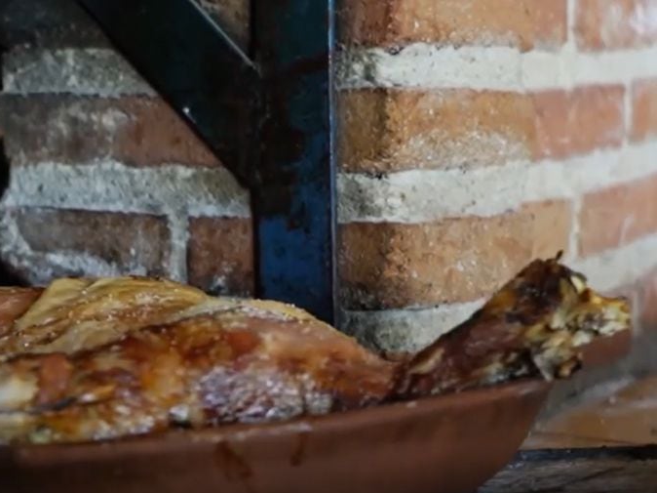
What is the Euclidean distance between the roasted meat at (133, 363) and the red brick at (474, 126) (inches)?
14.4

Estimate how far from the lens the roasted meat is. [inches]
37.7

